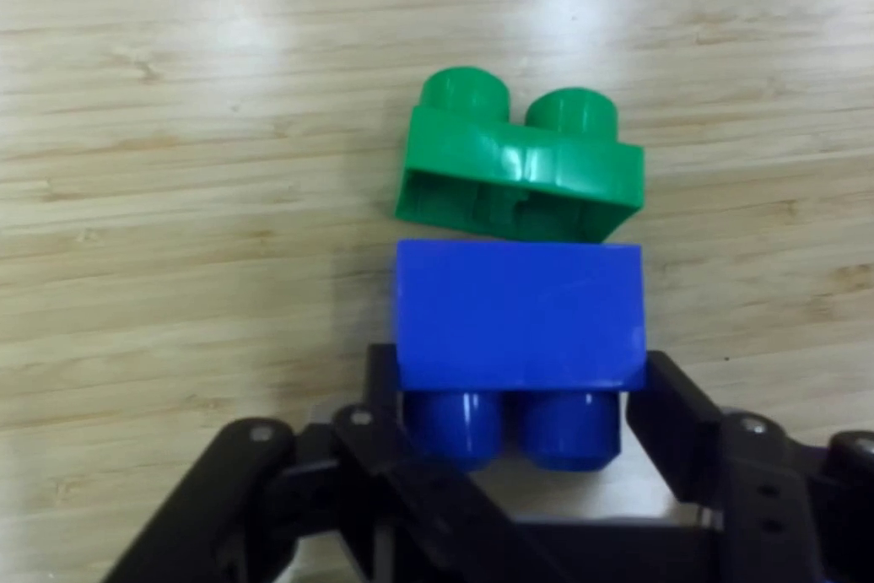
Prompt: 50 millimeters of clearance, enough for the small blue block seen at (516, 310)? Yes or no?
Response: Yes.

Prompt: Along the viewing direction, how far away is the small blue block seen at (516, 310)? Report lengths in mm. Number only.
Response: 150

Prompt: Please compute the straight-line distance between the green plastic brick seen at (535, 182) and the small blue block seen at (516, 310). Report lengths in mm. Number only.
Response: 33

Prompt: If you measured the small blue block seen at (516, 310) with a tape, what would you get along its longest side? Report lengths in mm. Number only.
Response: 62

